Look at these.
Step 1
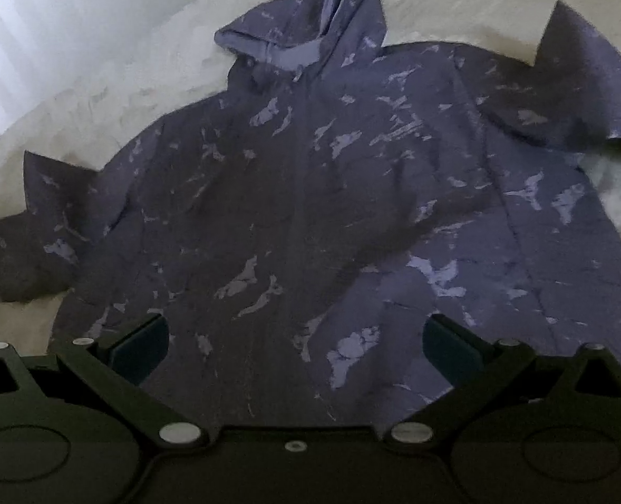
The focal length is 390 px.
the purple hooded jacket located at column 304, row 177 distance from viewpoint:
32.5 cm
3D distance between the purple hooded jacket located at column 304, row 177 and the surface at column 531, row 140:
19.0 cm
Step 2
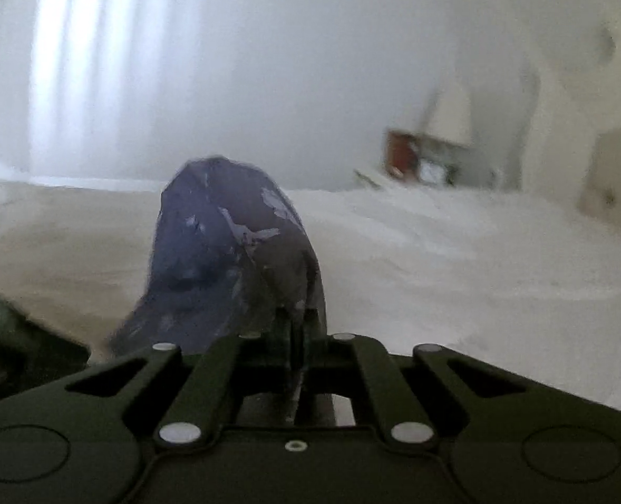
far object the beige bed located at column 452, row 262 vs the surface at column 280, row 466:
The beige bed located at column 452, row 262
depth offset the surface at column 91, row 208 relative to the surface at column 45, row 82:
-48.7 cm
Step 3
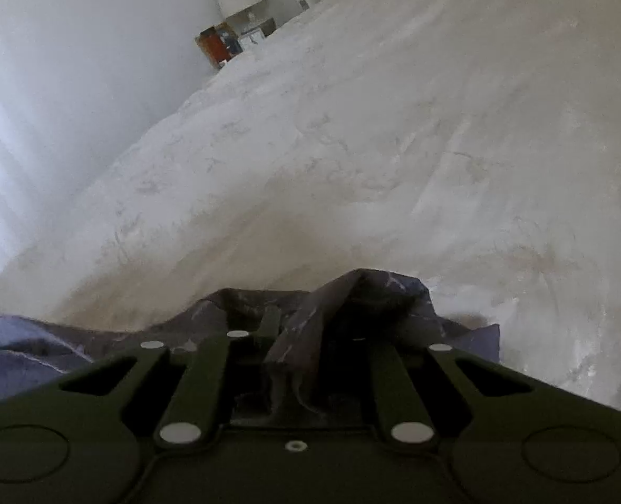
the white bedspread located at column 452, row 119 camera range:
34.4 cm
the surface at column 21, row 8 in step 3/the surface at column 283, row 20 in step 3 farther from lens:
The surface at column 283, row 20 in step 3
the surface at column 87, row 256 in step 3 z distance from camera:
49.3 cm
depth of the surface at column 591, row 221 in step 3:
20.2 cm
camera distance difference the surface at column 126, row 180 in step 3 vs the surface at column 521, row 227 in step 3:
40.4 cm
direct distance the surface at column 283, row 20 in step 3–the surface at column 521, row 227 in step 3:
147.1 cm
